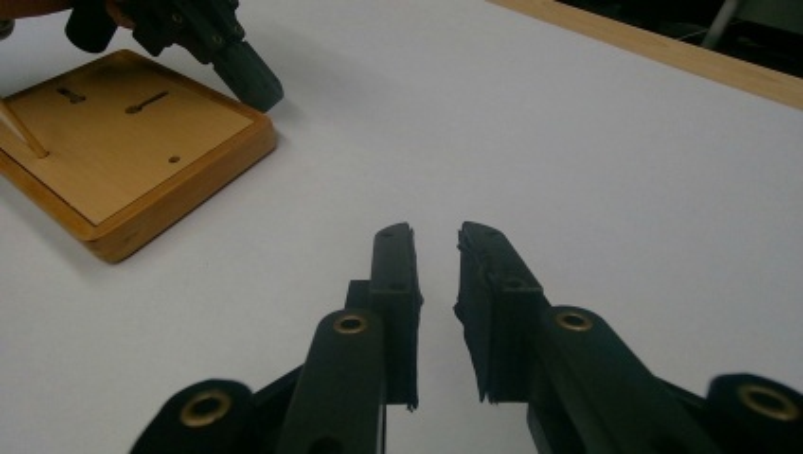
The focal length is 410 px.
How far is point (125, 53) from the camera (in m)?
0.305
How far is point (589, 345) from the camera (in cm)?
6.3
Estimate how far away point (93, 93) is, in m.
0.272
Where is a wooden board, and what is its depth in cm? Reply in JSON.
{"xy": [148, 139], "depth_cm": 24.0}
